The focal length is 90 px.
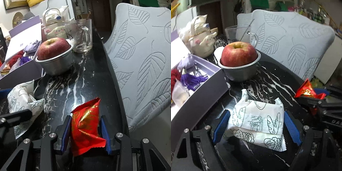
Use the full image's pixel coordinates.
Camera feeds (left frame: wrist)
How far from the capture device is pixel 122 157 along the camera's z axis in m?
0.045

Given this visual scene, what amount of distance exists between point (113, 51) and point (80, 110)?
1.243ft

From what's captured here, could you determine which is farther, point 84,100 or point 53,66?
point 53,66

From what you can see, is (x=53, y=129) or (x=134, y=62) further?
(x=134, y=62)

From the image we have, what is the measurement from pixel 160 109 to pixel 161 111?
0.036 feet

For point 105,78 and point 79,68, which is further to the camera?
point 79,68

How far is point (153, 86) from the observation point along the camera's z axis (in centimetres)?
18.0

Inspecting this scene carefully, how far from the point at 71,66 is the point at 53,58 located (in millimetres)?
77

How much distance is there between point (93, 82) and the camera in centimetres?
18.4

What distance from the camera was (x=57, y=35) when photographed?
0.329 m

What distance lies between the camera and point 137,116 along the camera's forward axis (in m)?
0.218

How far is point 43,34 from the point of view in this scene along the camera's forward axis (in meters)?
0.381

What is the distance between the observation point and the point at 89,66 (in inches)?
8.88

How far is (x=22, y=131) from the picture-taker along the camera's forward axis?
0.108m

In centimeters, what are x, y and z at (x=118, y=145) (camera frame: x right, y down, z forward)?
(2.9, 5.1, 6.2)

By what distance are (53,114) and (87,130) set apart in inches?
3.09

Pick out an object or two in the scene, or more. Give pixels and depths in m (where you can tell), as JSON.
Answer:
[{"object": "glass mug", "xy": [80, 36]}, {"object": "grey leaf-patterned cushion", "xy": [154, 60], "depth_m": 0.182}]

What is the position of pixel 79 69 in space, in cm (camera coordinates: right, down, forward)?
(-1.4, -4.0, 22.3)
